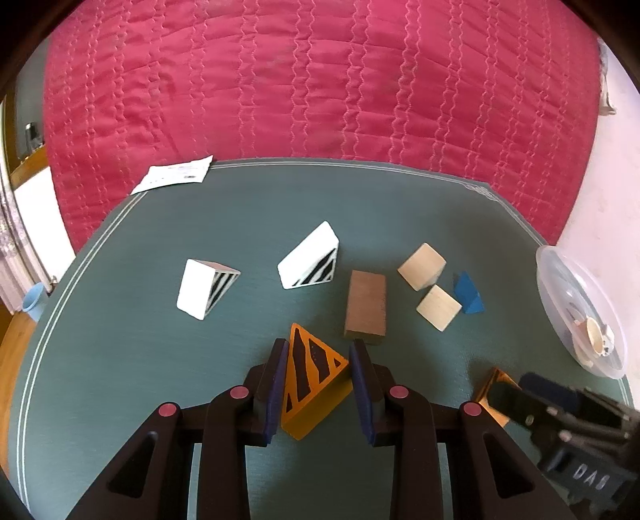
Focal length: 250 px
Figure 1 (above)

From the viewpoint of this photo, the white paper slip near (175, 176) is 0.357 m away.
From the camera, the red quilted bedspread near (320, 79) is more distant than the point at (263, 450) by 0.226 m.
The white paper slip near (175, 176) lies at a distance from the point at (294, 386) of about 0.426 m.
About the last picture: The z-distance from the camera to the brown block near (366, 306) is 0.178 m.
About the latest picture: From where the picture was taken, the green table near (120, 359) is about 0.136 m away.
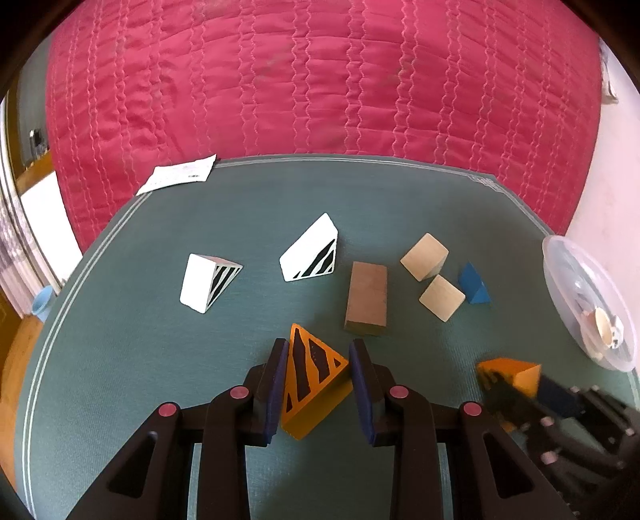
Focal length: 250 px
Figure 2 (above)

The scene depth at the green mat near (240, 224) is 0.262 m.
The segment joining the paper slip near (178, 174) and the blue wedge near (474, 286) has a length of 0.481 m.
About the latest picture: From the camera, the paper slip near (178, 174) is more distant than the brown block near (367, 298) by 0.195 m.
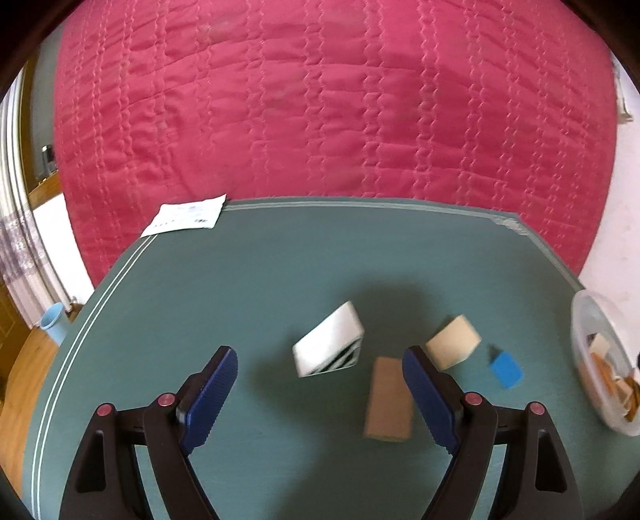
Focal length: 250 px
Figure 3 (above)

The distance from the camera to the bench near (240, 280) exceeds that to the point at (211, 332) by 0.055 m.
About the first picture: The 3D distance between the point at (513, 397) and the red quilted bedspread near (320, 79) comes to 0.511 m.
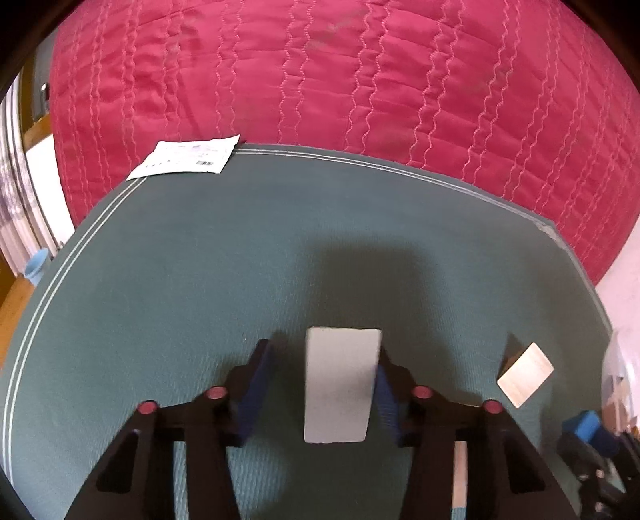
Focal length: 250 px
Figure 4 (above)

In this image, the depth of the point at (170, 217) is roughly 0.194 m.
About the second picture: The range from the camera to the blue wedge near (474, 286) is 0.183 m.
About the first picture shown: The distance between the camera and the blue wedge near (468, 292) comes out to 0.192 m.
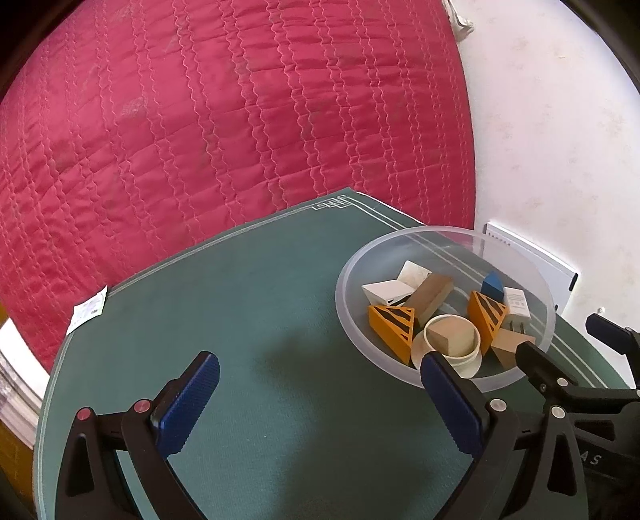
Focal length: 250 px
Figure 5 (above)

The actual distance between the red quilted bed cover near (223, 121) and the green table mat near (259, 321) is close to 0.407 m.
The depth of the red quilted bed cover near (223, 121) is 0.392 m.
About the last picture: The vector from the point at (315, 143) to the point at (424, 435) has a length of 0.546 m.
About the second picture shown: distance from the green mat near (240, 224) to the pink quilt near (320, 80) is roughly 0.328 m
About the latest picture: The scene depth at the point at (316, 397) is 0.187 m.
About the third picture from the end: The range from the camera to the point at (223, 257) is 0.293 m.
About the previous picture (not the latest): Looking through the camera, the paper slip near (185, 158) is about 0.263 m away.
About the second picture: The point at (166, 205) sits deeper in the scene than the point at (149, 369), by 0.164 m.
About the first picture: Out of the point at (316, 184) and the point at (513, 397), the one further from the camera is the point at (316, 184).
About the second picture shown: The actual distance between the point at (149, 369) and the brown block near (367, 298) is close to 0.170 m.
